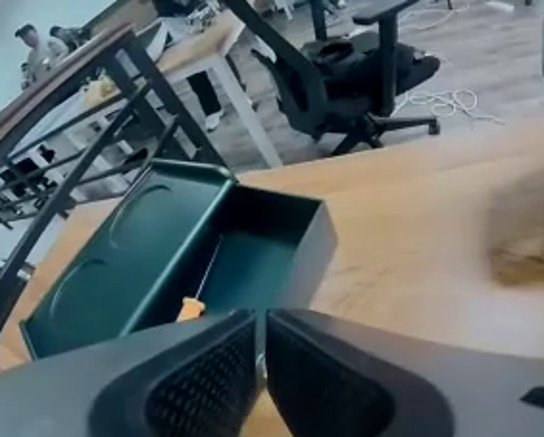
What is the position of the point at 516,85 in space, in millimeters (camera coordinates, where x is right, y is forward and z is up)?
(1309, 1189, 643)

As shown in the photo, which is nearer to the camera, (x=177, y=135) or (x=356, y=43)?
(x=356, y=43)

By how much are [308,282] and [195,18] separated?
1543mm

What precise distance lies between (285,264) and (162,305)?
0.110 meters

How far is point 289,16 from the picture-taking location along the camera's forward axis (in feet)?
10.633

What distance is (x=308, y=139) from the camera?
1613 millimetres

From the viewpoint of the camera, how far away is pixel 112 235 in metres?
0.282

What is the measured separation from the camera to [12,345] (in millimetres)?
353

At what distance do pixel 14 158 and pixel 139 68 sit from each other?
1.442 meters

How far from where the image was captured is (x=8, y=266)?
477 millimetres

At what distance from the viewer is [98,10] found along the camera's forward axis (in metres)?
3.331

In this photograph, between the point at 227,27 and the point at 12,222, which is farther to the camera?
the point at 12,222

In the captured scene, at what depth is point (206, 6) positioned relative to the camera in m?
1.242

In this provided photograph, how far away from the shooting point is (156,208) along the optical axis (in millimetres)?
282

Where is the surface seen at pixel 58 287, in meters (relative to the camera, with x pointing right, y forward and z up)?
(-0.220, 0.263, -0.080)

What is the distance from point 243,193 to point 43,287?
1.362 ft

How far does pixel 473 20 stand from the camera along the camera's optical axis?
65.31 inches

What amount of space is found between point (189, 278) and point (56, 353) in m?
0.136

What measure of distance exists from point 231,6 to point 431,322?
2.628 feet

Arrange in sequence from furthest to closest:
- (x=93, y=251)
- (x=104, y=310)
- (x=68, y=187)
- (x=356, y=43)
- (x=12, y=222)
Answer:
(x=12, y=222) > (x=356, y=43) > (x=68, y=187) > (x=93, y=251) > (x=104, y=310)

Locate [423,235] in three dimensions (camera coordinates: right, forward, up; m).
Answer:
(0.127, 0.233, -0.017)

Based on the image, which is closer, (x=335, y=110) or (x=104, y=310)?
(x=104, y=310)

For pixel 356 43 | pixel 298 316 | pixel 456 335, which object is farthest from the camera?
pixel 356 43
